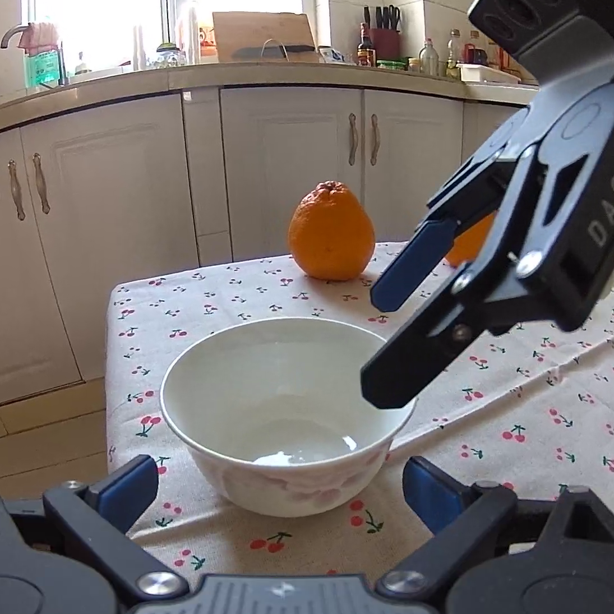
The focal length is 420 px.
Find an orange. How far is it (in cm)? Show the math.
Location: (331, 231)
Edge pixels: (300, 201), (363, 271)
Apparent size = √((363 − 300)² + (271 − 201)²) = 94 px
Real size ≈ 8.8 cm
Distance from the camera = focal length × real size / apparent size = 420 × 8.8 / 94 = 39.3 cm
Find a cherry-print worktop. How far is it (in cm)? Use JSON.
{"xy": [511, 410], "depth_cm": 23.2}
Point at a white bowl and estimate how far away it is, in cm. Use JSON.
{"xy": [287, 410], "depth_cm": 22.5}
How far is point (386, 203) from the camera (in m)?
1.126
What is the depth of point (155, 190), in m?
0.881
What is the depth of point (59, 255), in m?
0.861
